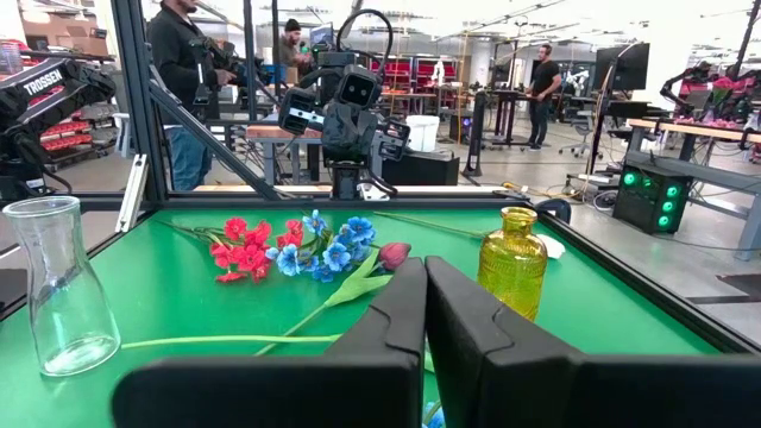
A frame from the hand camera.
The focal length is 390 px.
Along where the gripper points, the separation between its tips and the yellow vase is 23.7 cm.
To be level with the dark rosebud, the gripper must still advance 36.2 cm.
Along its own axes, the gripper should go toward the green stem near <205, 339> by 17.6 cm to the left and 18.8 cm down.
The sideways correction needed to align the end effector with the yellow vase is 12.1 cm to the right.
Only counting the approach direction, the green stem near <205, 339> is forward of the fingertip plane by 20.6 cm.
